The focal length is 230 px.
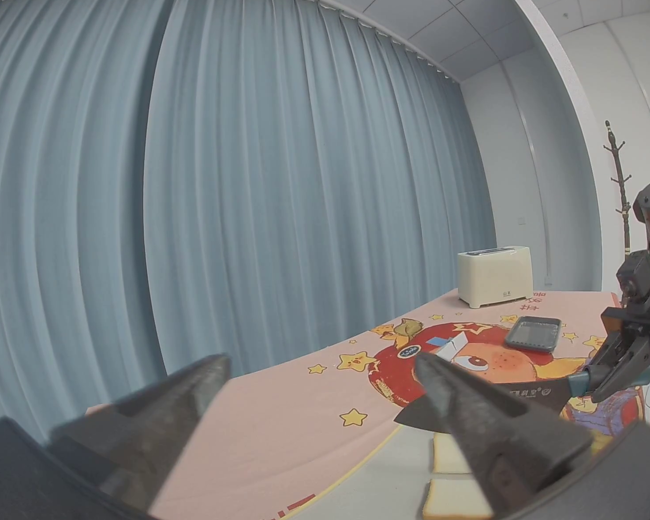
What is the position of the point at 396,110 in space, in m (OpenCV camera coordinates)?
(0.545, -1.104, 1.475)

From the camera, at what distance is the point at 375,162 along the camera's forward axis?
4.257 ft

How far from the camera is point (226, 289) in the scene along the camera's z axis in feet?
2.937

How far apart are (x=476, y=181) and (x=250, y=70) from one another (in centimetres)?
244.3

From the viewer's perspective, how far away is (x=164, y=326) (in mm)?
712

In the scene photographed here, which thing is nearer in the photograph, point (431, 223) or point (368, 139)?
point (368, 139)

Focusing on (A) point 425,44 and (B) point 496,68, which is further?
(B) point 496,68

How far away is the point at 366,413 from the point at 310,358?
214 millimetres

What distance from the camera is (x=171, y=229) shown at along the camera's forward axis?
29.83 inches

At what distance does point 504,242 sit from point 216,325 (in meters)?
3.029

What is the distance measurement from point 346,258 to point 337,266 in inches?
3.80

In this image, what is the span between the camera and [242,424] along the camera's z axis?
0.943 feet

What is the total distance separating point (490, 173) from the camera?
2332 millimetres

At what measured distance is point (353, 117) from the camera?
1.239 meters

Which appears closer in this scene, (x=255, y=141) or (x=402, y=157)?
(x=255, y=141)

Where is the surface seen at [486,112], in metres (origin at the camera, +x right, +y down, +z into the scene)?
(2.019, -1.769, 2.151)

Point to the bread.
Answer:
(457, 503)

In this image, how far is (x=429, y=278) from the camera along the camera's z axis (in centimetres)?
156.5
